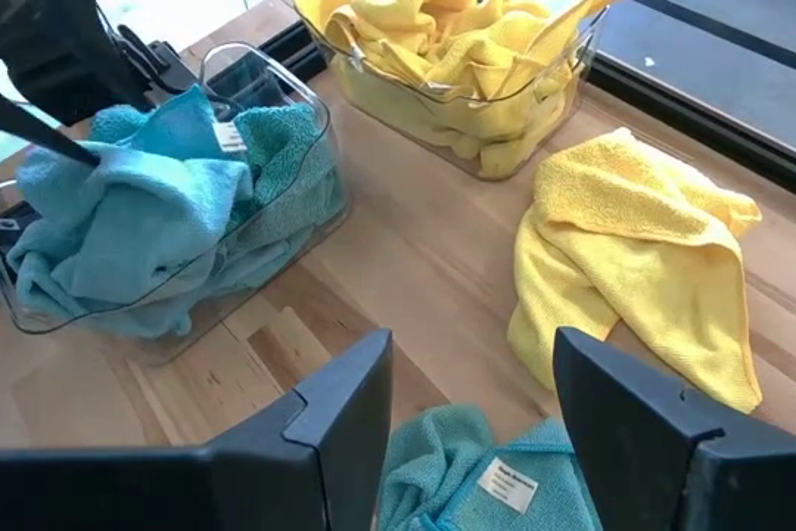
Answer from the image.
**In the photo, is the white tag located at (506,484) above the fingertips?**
no

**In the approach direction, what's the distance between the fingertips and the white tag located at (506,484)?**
approx. 134 mm

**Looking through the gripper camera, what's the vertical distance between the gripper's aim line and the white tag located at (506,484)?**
down by 176 mm

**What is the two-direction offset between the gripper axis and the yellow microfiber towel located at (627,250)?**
right by 134 mm, down by 60 mm

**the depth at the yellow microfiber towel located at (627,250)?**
approx. 363 mm

